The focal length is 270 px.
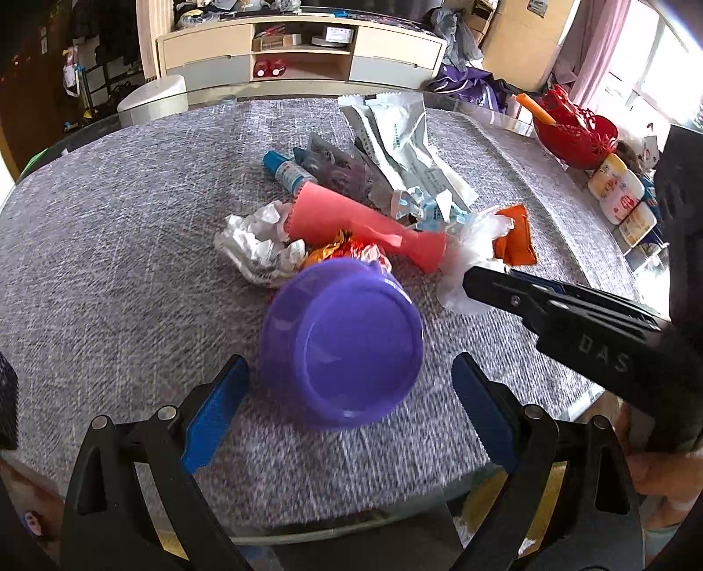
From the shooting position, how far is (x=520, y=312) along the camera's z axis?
0.110 meters

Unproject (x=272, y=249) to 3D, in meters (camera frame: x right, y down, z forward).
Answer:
(-0.040, -0.017, 0.133)

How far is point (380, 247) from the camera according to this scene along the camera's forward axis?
0.474 ft

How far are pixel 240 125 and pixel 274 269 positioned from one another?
0.207 metres

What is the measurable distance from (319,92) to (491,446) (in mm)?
1565

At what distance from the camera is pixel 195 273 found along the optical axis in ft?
0.471

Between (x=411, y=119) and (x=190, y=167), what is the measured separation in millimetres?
190

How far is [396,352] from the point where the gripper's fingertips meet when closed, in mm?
29

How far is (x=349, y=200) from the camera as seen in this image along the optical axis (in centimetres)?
14.9

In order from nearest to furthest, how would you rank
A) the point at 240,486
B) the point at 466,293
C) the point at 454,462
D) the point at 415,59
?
the point at 240,486, the point at 454,462, the point at 466,293, the point at 415,59

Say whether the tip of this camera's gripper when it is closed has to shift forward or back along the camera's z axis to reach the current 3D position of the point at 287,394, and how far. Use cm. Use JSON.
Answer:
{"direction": "back", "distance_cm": 3.6}

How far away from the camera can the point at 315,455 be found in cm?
10.6

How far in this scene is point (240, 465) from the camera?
9.6cm

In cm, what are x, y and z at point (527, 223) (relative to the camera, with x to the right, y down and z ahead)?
(11.6, -4.0, 15.0)

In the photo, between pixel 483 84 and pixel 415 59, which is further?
pixel 483 84

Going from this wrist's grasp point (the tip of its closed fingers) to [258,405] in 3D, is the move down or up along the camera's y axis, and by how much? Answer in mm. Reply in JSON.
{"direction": "down", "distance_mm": 23}

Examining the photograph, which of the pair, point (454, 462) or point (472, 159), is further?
point (472, 159)

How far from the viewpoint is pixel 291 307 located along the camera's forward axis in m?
0.097

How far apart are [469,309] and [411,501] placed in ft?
0.372

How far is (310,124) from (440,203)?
187 mm

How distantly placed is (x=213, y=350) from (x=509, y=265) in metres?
0.185

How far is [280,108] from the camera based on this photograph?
0.883 feet

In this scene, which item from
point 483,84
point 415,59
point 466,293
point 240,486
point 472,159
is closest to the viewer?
point 240,486

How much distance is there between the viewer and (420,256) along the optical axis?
156 mm

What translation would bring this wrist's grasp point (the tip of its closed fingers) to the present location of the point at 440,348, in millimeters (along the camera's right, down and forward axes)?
(51, 2, 15)

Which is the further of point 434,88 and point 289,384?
point 434,88

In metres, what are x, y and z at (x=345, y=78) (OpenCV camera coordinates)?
(-0.039, -1.110, 1.162)
